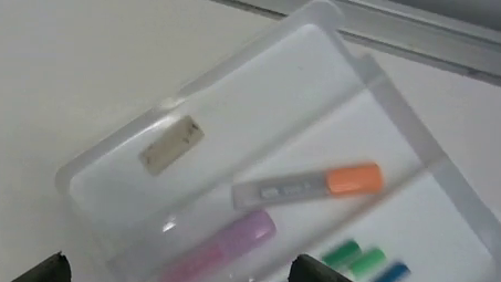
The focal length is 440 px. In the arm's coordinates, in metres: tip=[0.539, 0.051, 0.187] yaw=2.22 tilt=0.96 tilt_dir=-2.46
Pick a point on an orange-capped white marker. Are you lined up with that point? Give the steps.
Orange-capped white marker: at (361, 178)
Spot straight below the gripper: (193, 251)
Gap right in the image ≈ 0.136 m
Gap up in the image ≈ 0.058 m
Image right, in the arm's axes = (cos(yaw), sin(yaw)) = (cos(2.22), sin(2.22)) = (-0.605, 0.797)
Image up, in the arm's axes = (-sin(yaw), cos(yaw)) = (-0.797, -0.605)
Move = gap right × image right + gap up × image up = 0.136 × (-0.605, 0.797) + 0.058 × (-0.797, -0.605) = (-0.129, 0.073) m
Target = tip + move = (0.539, 0.051) + (-0.129, 0.073) = (0.410, 0.124) m
Distance to move = √((-0.129)² + 0.073²) = 0.148 m
Lined up (within 0.02 m)? 0.148 ≥ 0.02, so no
